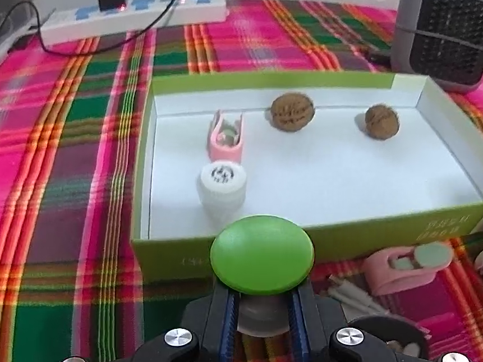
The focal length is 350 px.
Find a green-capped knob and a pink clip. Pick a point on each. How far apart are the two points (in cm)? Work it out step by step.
Green-capped knob: pixel (262, 255), depth ≈ 10.5 cm
Pink clip: pixel (225, 138), depth ≈ 22.5 cm
Gap across the image ≈ 5.7 cm
Depth gap = 22.5 − 10.5 = 12.0 cm
Total distance = √(gap across the image² + depth gap²) = √(5.7² + 12.0²) = 13.3 cm
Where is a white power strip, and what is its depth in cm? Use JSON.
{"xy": [63, 26], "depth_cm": 36.1}
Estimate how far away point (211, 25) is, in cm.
40.9
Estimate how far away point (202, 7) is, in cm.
40.0
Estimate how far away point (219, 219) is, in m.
0.196
